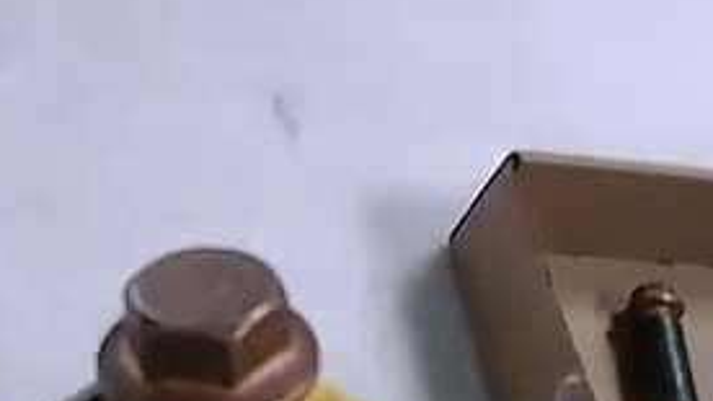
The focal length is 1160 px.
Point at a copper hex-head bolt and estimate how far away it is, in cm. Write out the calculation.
Position in the image: (662, 391)
Endpoints: (629, 395), (692, 385)
Size in the image = sqrt((692 - 629)^2 + (395 - 385)^2) = 64 px
True size: about 2.1 cm
Distance = focal length * true size / size in the image = 1160 * 2.1 / 64 = 38.1 cm
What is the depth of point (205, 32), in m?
0.428
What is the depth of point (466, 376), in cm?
37.6
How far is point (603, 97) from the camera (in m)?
0.483
